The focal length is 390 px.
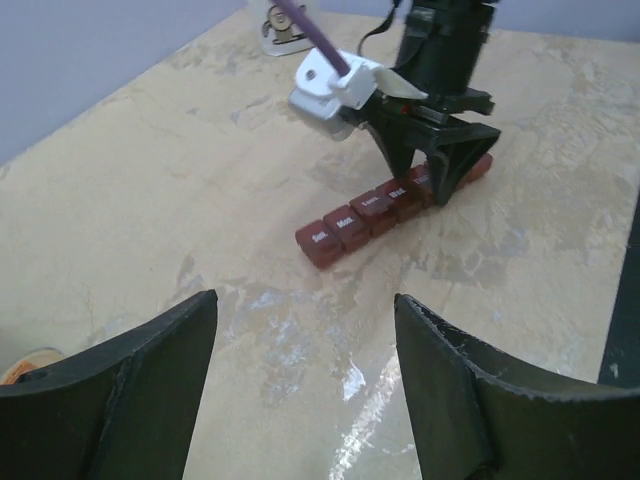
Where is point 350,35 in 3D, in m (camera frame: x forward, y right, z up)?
(0.623, 0.039, 0.334)

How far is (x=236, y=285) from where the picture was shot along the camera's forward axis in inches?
13.46

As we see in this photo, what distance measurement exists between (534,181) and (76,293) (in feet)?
1.462

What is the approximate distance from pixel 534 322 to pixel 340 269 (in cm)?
15.4

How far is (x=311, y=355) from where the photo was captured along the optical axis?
0.291 m

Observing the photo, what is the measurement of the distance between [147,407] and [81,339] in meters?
0.295

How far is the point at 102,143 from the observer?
0.523 metres

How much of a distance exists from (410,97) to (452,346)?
0.642ft

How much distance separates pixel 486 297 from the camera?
301mm

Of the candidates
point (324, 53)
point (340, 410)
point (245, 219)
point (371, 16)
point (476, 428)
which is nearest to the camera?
point (476, 428)

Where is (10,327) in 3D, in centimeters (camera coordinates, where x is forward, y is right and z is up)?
(34.7, -28.5, -7.6)

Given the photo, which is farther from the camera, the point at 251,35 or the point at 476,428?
the point at 251,35

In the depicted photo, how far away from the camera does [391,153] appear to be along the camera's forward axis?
337mm

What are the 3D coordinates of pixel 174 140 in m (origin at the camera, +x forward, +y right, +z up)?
(0.501, -0.196, 0.133)

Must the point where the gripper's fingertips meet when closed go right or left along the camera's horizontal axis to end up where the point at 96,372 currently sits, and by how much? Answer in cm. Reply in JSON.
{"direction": "left", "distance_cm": 3.7}

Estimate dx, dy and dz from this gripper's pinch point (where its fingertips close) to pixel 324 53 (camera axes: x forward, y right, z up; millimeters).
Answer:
(60, 7, 126)

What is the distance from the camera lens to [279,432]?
10.23 inches

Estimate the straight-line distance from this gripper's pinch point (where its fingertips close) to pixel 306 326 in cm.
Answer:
16.4

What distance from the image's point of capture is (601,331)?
0.893ft

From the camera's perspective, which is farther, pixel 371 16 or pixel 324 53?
pixel 371 16

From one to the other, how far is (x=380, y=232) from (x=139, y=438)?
278mm

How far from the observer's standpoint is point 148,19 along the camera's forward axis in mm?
629

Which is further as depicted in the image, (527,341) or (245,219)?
(245,219)

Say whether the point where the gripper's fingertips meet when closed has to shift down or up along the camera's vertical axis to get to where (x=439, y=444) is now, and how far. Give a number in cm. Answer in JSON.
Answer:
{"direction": "down", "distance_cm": 2.6}

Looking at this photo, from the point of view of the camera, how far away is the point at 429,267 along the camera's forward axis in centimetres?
32.6

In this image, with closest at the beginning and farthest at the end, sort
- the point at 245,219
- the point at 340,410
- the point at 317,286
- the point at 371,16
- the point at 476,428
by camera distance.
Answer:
the point at 476,428 → the point at 340,410 → the point at 317,286 → the point at 245,219 → the point at 371,16
